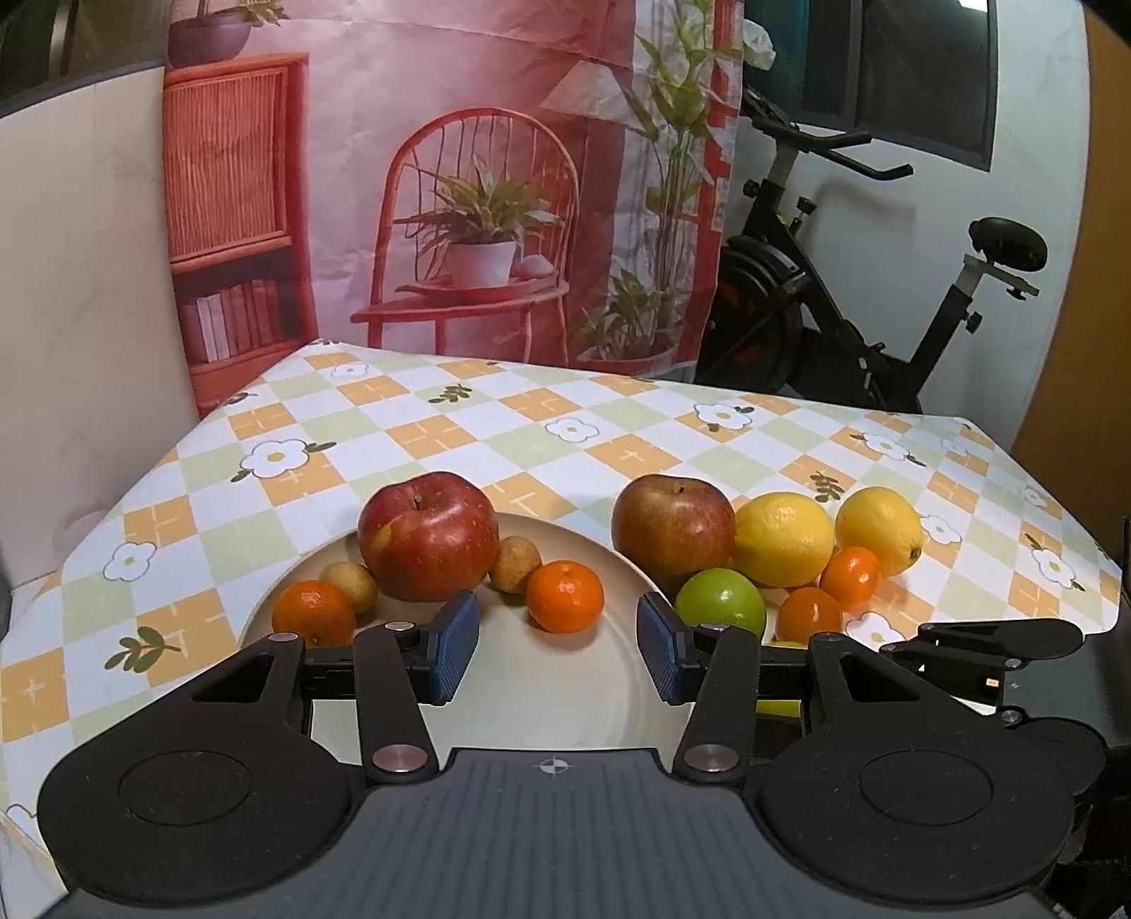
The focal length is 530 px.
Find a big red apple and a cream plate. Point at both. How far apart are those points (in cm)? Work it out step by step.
Big red apple: pixel (425, 531), depth ≈ 22.4 cm
Cream plate: pixel (531, 691), depth ≈ 22.2 cm
Gap in the image plane ≈ 8.5 cm
Depth gap = 22.4 - 22.2 = 0.2 cm
Distance = √(gap in the image plane² + depth gap²) = √(8.5² + 0.2²) = 8.5 cm
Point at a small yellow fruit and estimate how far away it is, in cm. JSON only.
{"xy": [877, 518], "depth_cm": 27.9}
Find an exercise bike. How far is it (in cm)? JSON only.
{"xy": [760, 346], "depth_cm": 138.9}
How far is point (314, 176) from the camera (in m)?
0.630
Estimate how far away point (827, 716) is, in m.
0.065
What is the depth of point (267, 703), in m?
0.069
